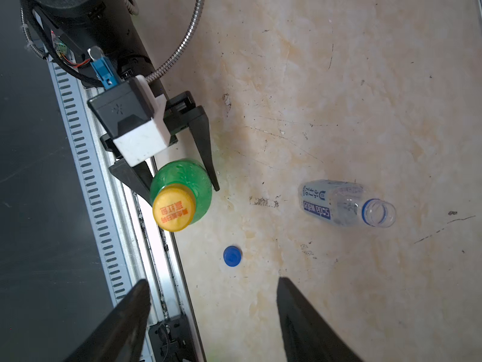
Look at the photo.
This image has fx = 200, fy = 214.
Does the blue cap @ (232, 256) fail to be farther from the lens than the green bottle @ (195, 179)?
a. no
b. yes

a

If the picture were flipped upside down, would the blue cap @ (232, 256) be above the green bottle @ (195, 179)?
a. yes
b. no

a

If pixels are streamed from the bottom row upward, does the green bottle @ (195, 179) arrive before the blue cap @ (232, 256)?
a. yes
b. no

b

